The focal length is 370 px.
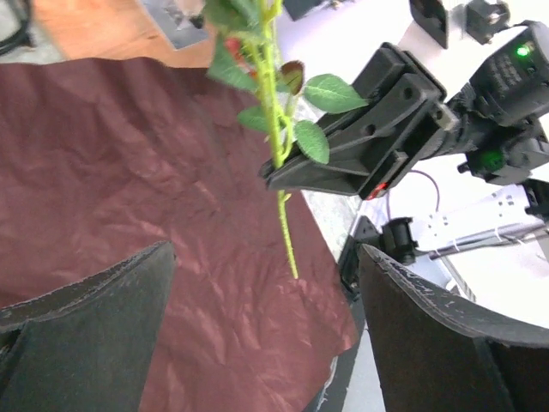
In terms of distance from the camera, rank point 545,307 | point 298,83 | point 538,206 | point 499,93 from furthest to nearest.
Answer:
point 545,307 → point 538,206 → point 499,93 → point 298,83

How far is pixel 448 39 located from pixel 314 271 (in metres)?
0.485

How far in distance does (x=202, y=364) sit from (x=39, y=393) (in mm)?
438

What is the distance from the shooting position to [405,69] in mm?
249

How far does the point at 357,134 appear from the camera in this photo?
0.831ft

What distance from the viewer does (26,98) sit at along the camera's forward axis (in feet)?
1.419

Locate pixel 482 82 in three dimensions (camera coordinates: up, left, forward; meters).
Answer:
(0.095, -0.160, 0.280)

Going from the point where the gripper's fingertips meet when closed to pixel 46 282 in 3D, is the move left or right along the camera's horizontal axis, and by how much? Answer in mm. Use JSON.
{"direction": "left", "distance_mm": 232}

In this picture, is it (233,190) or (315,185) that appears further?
(233,190)

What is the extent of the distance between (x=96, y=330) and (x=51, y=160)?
1.345 ft

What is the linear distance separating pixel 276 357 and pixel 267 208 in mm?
244

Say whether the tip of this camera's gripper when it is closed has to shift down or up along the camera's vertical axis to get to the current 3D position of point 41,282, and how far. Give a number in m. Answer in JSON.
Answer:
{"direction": "down", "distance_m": 0.060}

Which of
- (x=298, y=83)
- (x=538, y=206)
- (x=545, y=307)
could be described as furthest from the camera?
(x=545, y=307)

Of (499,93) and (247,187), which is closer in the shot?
(499,93)

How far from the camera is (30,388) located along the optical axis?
0.065m

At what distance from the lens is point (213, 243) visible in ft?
1.785

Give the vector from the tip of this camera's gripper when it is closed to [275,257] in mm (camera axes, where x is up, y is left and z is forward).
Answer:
(-67, -6, 469)

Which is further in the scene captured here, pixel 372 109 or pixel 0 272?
pixel 0 272

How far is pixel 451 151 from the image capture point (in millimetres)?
313

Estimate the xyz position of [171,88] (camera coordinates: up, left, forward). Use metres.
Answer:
(0.177, 0.155, 0.563)

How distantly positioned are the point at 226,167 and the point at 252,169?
60 mm

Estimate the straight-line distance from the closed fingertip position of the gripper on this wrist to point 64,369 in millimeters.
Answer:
85

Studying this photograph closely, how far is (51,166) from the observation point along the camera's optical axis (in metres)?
0.426

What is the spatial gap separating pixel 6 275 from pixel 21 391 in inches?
14.61

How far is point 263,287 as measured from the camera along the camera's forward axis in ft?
1.903

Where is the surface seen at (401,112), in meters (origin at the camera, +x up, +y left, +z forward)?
(0.061, -0.083, 0.239)

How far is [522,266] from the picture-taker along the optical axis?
3.393 feet
